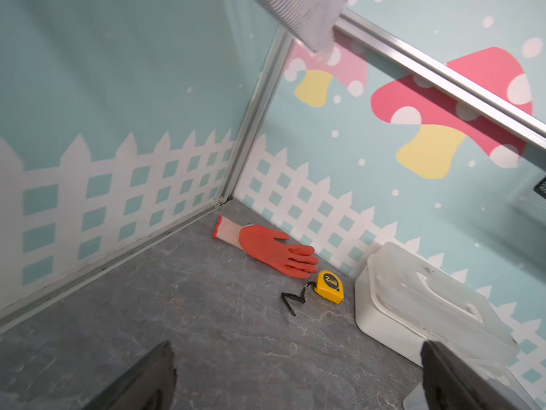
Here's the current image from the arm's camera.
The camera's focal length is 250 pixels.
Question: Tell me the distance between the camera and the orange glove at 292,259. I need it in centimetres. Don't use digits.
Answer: fifty-two centimetres

